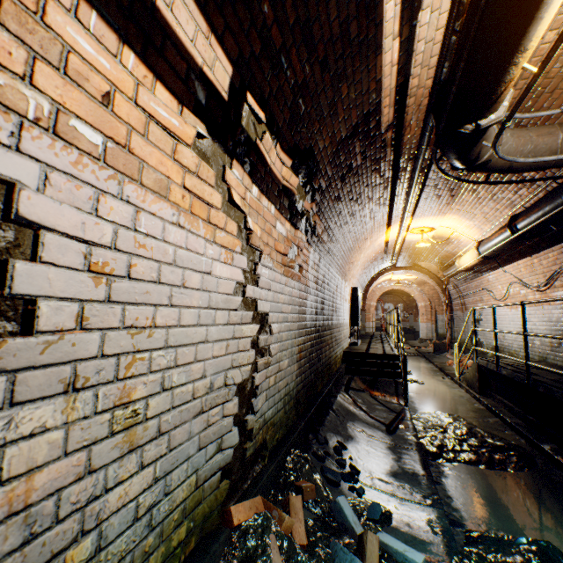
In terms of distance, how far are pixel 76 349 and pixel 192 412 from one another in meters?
0.75

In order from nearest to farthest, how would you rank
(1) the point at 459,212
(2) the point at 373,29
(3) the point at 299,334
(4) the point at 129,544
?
(4) the point at 129,544
(2) the point at 373,29
(3) the point at 299,334
(1) the point at 459,212

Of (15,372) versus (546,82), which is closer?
(15,372)

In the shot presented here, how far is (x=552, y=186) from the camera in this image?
4.95m

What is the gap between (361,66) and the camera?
8.96ft

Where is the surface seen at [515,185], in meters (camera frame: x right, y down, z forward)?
(4.58, -1.88, 5.50)

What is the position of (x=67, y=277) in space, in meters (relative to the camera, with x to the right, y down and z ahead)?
(-0.62, -0.01, 0.81)

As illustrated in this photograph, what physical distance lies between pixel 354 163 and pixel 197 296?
3.54 m

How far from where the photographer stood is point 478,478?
3.40 metres

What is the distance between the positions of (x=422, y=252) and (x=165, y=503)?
1324 cm

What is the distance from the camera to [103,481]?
96cm

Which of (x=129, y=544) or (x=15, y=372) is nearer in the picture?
(x=15, y=372)

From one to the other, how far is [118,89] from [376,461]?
13.4ft

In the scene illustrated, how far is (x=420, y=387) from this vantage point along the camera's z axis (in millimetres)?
7922

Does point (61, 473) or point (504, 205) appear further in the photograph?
point (504, 205)

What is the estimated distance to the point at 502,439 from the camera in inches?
174

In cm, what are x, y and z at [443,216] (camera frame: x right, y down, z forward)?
(450, -179, 781)

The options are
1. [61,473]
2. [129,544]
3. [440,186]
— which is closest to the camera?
[61,473]

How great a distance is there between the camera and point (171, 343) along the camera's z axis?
1.28 meters

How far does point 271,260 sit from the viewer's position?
96.1 inches

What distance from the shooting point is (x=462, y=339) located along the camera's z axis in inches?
509

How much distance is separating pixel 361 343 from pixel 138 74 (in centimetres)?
1008

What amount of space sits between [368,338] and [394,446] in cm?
930
